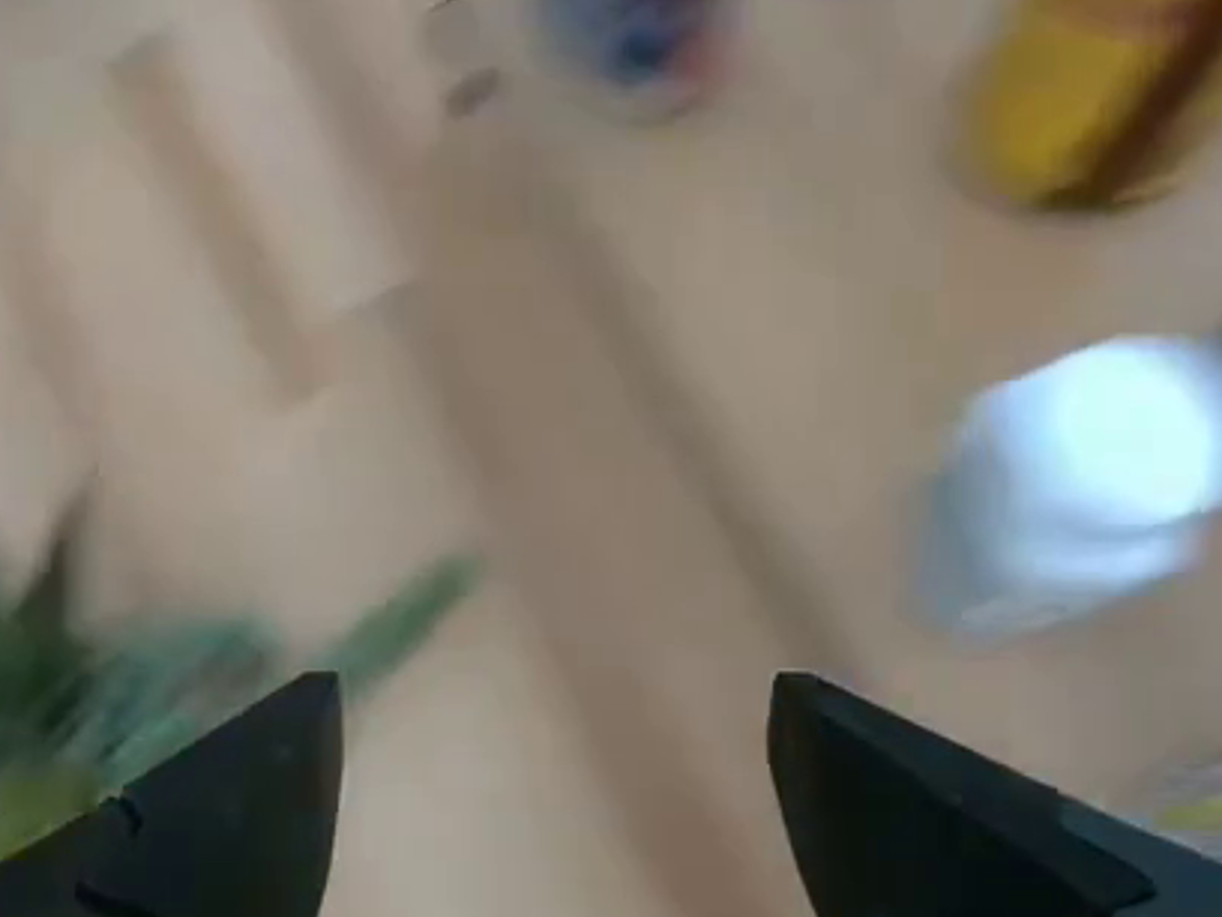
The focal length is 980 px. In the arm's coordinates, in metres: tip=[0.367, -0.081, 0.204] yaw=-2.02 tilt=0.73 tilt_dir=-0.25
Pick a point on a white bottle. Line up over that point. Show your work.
White bottle: at (1112, 445)
Spot straight below the gripper: (632, 833)
Gap right in the image ~ 0.101 m
Gap up in the image ~ 0.063 m
Image right, in the arm's axes = (cos(yaw), sin(yaw)) = (cos(-2.02), sin(-2.02)) = (-0.434, -0.901)
Image up, in the arm's axes = (-sin(yaw), cos(yaw)) = (0.901, -0.434)
Move = gap right * image right + gap up * image up = 0.101 * (-0.434, -0.901) + 0.063 * (0.901, -0.434) = (0.013, -0.118) m
Goal = tip + move = (0.367, -0.081) + (0.013, -0.118) = (0.380, -0.199) m
Length of the move = sqrt(0.013**2 + (-0.118)**2) = 0.119 m
Lined up already (within 0.02 m)? 0.119 >= 0.02, so no
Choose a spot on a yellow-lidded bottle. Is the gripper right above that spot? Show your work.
Yellow-lidded bottle: at (1118, 76)
Spot straight below the gripper: (632, 833)
Gap right in the image ~ 0.132 m
Gap up in the image ~ 0.170 m
Image right, in the arm's axes = (cos(yaw), sin(yaw)) = (cos(-2.02), sin(-2.02)) = (-0.434, -0.901)
Image up, in the arm's axes = (-sin(yaw), cos(yaw)) = (0.901, -0.434)
Move = gap right * image right + gap up * image up = 0.132 * (-0.434, -0.901) + 0.170 * (0.901, -0.434) = (0.096, -0.193) m
Goal = tip + move = (0.367, -0.081) + (0.096, -0.193) = (0.463, -0.274) m
Length of the move = sqrt(0.096**2 + (-0.193)**2) = 0.216 m
Lined up (within 0.02 m)? 0.216 >= 0.02, so no
